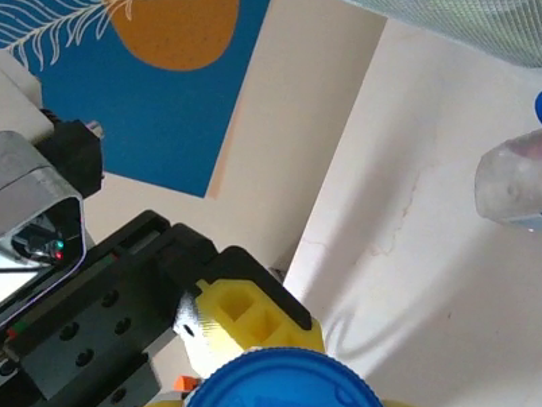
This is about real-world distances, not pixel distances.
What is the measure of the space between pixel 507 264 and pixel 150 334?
270mm

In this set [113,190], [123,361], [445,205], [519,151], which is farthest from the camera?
[113,190]

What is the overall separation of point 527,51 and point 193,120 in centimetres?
43.4

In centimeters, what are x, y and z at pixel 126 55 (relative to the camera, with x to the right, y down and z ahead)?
(-17.1, -17.3, 64.0)

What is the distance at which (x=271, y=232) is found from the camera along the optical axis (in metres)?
0.764

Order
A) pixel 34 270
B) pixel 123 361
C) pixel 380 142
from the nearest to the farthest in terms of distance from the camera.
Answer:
1. pixel 34 270
2. pixel 123 361
3. pixel 380 142

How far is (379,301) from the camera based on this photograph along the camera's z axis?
49.8cm

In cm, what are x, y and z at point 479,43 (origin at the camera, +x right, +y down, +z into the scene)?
(13.2, -10.1, 34.2)

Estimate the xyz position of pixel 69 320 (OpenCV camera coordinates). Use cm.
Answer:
(-6.1, 3.6, 15.9)

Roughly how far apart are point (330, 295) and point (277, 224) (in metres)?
0.197

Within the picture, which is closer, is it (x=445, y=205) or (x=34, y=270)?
(x=34, y=270)

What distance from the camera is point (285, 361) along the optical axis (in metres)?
0.081

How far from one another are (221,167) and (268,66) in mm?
143

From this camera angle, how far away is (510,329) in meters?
0.345

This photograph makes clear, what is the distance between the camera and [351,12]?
68.4cm

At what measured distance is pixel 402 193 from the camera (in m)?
0.511

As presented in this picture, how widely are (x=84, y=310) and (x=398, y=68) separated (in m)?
0.497

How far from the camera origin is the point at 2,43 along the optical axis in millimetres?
607

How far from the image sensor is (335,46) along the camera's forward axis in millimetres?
694

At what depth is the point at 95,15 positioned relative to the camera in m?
0.618

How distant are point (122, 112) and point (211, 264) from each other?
52.5 centimetres

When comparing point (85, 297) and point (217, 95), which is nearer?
point (85, 297)
